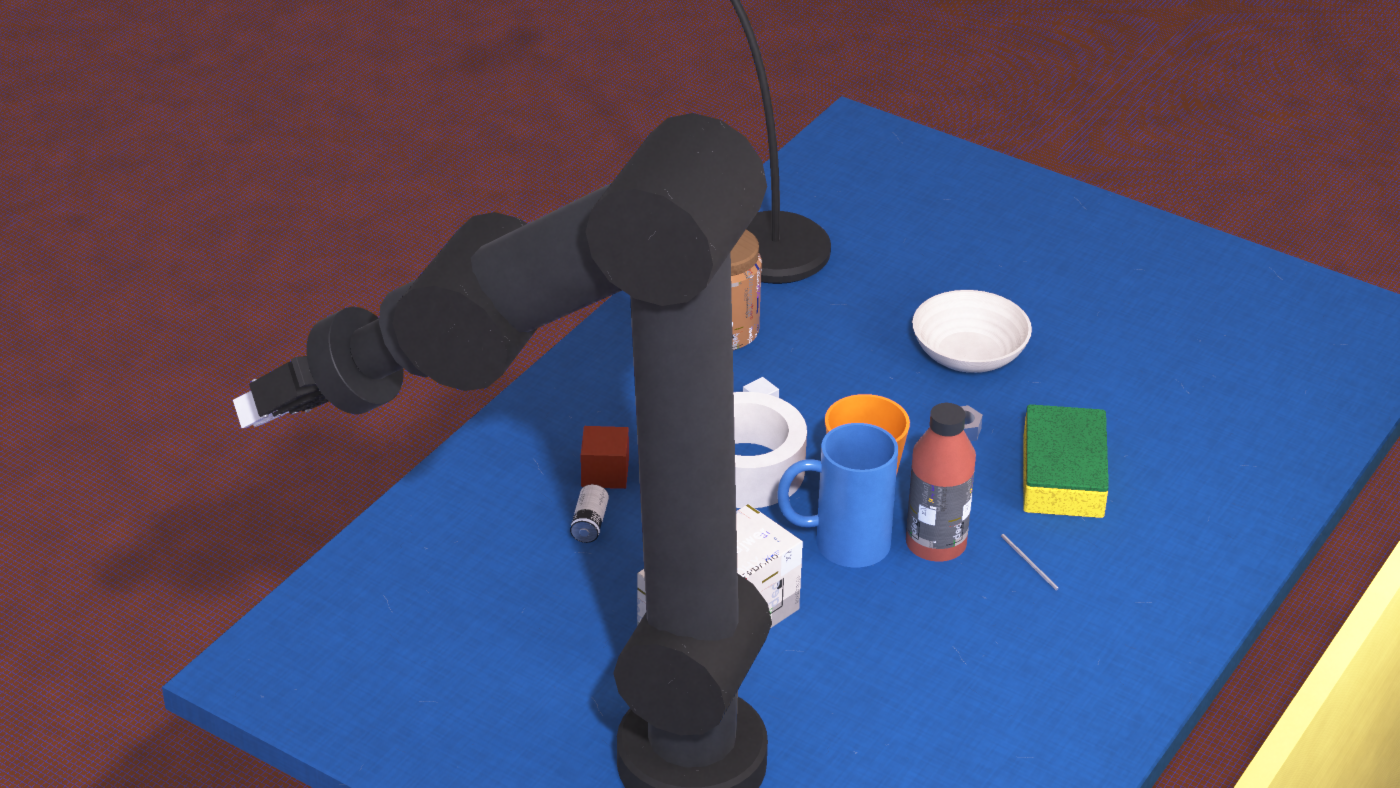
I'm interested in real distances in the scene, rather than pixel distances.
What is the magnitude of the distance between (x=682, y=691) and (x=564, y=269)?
14.50 inches

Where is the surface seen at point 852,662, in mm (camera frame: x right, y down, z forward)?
(129, 227, 2232)

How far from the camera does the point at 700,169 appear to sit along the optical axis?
1766 millimetres

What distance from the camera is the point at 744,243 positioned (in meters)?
2.52

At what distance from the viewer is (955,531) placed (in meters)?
2.31

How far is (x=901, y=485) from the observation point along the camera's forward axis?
7.909 ft

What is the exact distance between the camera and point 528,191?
4205mm

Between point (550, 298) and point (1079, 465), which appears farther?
point (1079, 465)

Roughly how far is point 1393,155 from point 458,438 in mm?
2346

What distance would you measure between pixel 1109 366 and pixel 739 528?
1.631 feet

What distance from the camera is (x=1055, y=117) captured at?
4393 millimetres

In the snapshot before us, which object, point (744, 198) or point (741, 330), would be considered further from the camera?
point (741, 330)

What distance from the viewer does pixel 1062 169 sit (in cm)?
427.3

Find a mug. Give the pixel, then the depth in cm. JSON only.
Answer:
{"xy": [850, 494], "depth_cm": 227.2}

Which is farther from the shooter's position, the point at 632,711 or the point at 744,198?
the point at 632,711

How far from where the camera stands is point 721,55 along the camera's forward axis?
14.868 feet

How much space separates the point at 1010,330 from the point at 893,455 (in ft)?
1.14

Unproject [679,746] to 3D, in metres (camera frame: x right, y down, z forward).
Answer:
(-0.016, 0.277, 2.076)
